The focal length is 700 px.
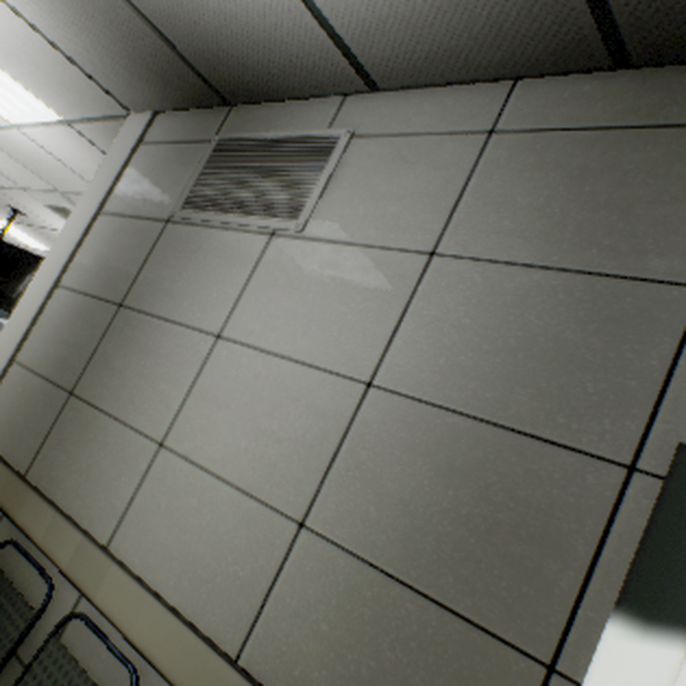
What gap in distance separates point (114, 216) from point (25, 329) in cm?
81

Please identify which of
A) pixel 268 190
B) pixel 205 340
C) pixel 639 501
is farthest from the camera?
pixel 268 190

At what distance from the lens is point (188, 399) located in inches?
107

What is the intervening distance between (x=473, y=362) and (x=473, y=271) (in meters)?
0.32

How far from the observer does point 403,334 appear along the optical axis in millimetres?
2267

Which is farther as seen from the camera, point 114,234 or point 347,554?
point 114,234

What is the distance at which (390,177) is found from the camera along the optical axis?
264cm

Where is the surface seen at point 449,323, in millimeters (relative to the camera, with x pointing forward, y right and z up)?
(2188, 314, 61)

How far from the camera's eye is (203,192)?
332cm

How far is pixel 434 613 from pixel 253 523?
2.28ft

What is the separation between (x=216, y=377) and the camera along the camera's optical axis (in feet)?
8.80

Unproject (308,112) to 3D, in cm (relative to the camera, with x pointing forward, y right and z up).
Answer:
(316, -17, 105)

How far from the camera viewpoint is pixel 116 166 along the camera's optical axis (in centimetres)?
400

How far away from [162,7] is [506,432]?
7.73ft

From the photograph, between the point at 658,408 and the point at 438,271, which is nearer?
the point at 658,408

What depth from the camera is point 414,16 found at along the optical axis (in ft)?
7.86

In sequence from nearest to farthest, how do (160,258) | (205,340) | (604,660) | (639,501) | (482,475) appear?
1. (604,660)
2. (639,501)
3. (482,475)
4. (205,340)
5. (160,258)

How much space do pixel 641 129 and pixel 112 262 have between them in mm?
2542

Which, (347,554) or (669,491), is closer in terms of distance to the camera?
(669,491)

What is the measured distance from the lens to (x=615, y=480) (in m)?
1.72

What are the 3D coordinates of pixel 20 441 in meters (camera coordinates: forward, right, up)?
(3.29, -1.60, -0.48)

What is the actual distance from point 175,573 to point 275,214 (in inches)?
58.1

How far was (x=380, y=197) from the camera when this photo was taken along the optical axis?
8.62ft
